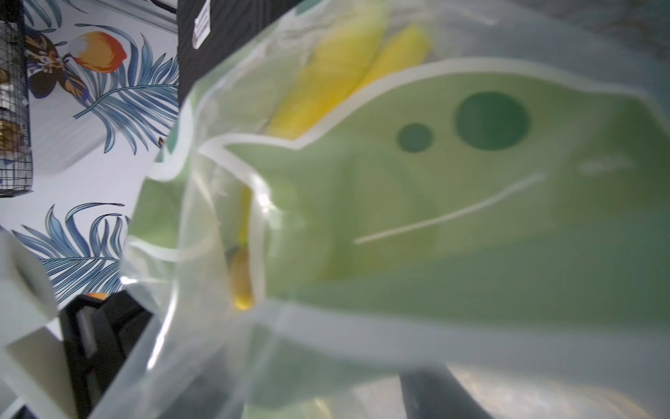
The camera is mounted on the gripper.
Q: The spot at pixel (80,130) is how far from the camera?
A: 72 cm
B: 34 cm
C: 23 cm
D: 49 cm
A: D
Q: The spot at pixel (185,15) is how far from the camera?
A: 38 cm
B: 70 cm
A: A
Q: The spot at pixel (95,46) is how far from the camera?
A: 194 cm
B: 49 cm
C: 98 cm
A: B
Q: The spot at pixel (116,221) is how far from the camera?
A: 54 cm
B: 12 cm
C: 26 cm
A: A
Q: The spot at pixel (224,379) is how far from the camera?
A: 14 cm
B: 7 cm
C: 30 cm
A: B
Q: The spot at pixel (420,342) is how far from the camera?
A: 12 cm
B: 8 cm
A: A
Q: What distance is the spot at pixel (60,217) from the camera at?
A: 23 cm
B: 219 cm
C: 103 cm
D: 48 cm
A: D
